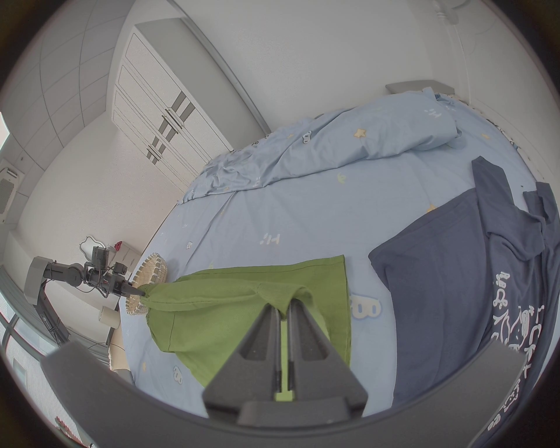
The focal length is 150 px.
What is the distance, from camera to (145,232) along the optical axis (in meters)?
2.514

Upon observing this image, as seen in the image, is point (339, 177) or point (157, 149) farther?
point (157, 149)

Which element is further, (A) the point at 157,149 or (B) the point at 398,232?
(A) the point at 157,149

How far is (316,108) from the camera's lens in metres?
1.094

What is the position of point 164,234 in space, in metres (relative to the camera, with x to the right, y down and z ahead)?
(-0.766, 0.067, 0.862)

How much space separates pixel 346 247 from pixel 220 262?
0.315m

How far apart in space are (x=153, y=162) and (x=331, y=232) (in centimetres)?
261.8

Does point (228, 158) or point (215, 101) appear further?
point (215, 101)

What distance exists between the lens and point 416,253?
0.521 feet

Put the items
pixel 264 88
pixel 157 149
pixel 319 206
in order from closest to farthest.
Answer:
1. pixel 319 206
2. pixel 264 88
3. pixel 157 149

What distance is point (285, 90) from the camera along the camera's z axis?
104.5 centimetres

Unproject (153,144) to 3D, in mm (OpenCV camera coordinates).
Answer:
(-1553, -988, 1393)

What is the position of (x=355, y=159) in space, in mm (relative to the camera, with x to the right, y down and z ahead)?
(203, -173, 357)

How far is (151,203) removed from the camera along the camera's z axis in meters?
2.320

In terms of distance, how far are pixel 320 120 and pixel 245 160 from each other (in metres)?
0.370

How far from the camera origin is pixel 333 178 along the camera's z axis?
0.369 metres

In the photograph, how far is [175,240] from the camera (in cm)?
67.9

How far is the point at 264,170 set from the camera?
0.514 m

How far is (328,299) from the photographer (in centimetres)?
19.9

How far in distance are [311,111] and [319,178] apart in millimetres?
1158

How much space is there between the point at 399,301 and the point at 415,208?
16.6 cm

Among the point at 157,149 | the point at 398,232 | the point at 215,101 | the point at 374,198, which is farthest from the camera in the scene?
the point at 157,149

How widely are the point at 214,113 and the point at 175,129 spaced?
49.8cm
